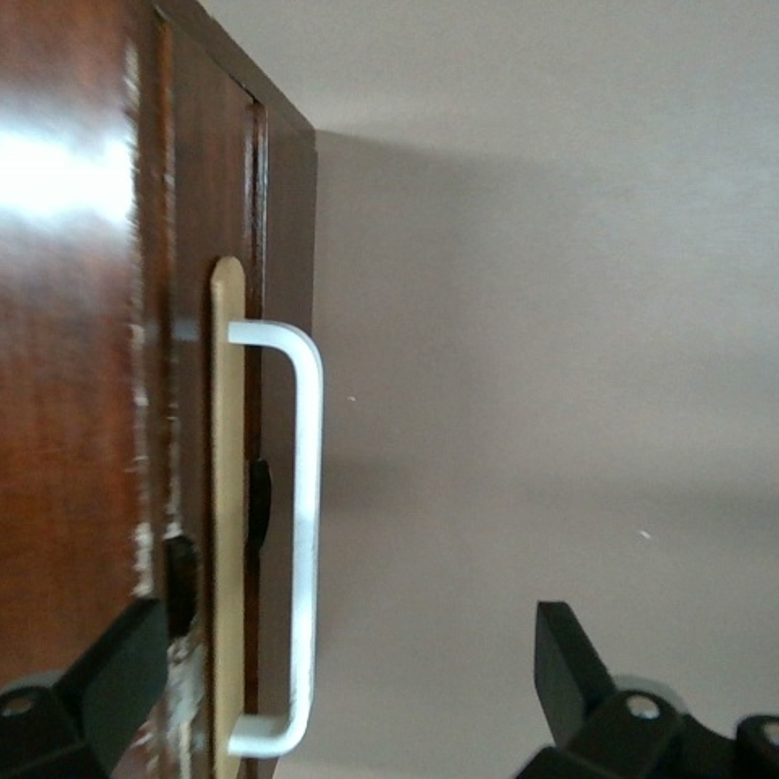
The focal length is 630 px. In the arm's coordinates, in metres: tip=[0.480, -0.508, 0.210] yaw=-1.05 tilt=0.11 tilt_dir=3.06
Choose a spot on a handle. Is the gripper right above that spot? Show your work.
Handle: pixel (301, 536)
Going straight down, the gripper lands at: (396, 434)
Error right in the image ≈ -0.024 m
Error up in the image ≈ 0.002 m
Image right, in the arm's axes = (cos(yaw), sin(yaw)) = (cos(-1.05), sin(-1.05)) = (0.498, -0.867)
Image up, in the arm's axes = (-sin(yaw), cos(yaw)) = (0.867, 0.498)
Move = error right * image right + error up * image up = -0.024 * (0.498, -0.867) + 0.002 * (0.867, 0.498) = (-0.010, 0.022) m
New position = tip + move = (0.480, -0.508) + (-0.010, 0.022) = (0.470, -0.486) m
Length of the move = sqrt((-0.010)^2 + 0.022^2) = 0.024 m
Lined up (within 0.02 m)? 0.024 >= 0.02, so no
